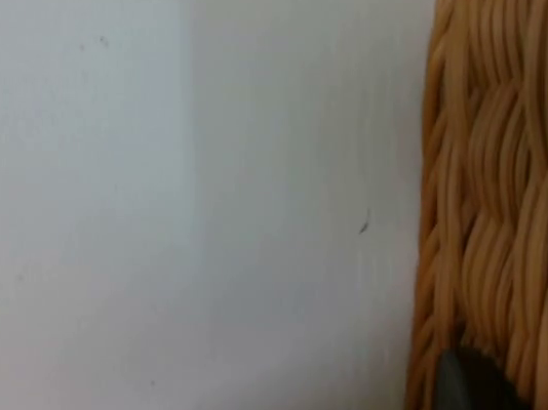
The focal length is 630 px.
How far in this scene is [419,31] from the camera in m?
0.135

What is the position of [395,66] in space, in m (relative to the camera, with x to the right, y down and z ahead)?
(0.026, -0.030, 0.134)

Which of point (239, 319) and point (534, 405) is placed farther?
point (239, 319)

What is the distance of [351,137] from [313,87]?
14 millimetres

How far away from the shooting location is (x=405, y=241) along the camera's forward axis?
14.1 centimetres

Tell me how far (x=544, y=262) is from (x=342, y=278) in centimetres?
4.9

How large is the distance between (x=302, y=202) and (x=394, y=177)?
0.078 ft

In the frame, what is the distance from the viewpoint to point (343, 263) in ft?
0.446

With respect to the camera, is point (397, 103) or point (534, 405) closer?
point (534, 405)

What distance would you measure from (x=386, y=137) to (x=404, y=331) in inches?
1.81

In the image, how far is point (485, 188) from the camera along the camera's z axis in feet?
0.375

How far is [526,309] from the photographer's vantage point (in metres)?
0.098

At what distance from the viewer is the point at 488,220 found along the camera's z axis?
0.115 meters

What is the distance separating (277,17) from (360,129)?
0.097 ft

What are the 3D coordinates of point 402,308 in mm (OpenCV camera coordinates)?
(30, 24, 145)

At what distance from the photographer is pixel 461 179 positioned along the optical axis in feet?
0.404

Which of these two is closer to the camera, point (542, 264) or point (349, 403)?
point (542, 264)

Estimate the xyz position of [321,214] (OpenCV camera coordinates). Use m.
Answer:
(0.010, 0.002, 0.131)

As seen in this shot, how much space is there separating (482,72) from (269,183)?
4.5 cm

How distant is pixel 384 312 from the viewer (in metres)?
0.143

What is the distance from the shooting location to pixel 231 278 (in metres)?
0.121
